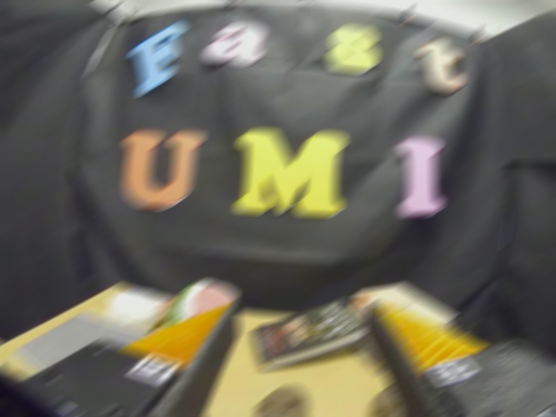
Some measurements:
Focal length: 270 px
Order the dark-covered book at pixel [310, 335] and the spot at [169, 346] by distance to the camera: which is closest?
spot at [169, 346]
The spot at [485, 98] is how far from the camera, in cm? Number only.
79.5
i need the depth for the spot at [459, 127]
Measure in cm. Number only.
81.0
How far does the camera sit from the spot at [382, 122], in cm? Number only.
84.7
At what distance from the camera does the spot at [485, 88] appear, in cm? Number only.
79.1
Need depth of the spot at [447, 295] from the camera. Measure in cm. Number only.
84.9
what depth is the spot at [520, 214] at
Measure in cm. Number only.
72.6
